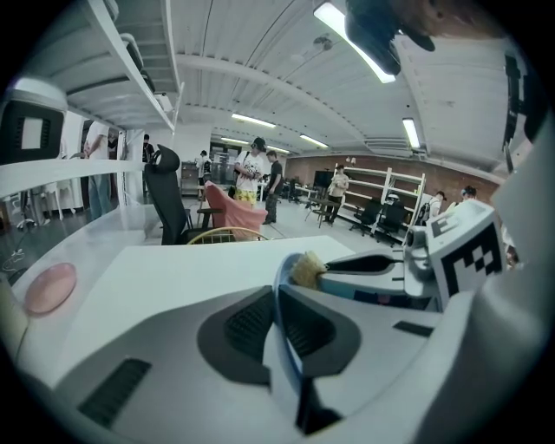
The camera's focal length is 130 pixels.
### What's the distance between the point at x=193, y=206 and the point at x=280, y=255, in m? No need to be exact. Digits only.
3.83

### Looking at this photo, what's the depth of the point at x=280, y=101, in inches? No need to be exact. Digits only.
96

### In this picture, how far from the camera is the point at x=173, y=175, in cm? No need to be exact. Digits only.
84

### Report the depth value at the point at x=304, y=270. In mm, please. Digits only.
164

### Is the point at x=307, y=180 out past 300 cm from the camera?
Yes.

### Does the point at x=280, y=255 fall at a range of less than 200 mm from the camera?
No.

